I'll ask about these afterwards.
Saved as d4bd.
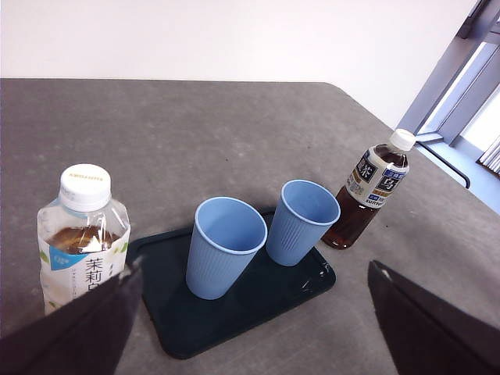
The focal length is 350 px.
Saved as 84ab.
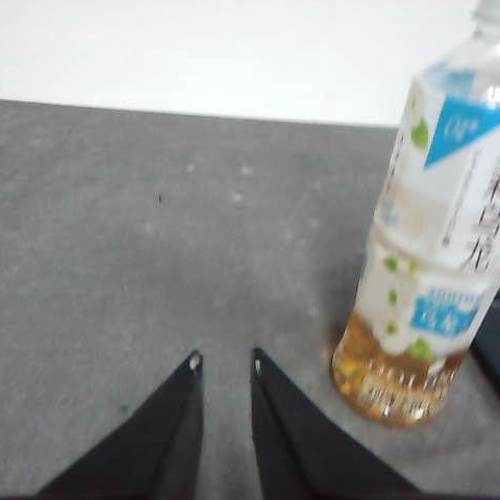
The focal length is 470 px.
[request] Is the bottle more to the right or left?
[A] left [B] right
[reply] [B] right
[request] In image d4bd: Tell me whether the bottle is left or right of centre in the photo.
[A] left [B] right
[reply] [B] right
